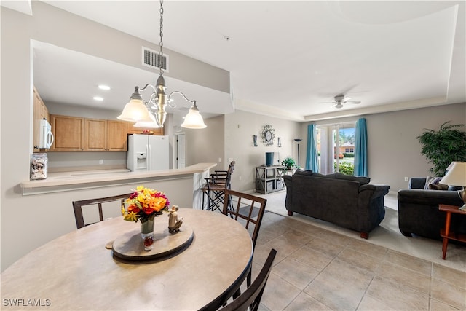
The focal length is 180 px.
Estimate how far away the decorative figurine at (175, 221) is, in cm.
118.9
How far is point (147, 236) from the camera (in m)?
1.063
